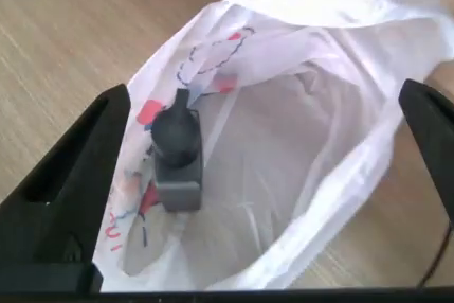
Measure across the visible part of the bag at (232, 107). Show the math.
Actual span ≈ 20.4 cm
Edge pixels: (164, 45), (351, 215)
Span in pixels = √((351 − 164)² + (215 − 45)²) = 253 px
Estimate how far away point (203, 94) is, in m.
0.378
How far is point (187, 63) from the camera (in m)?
0.318
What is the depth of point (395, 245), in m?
0.337
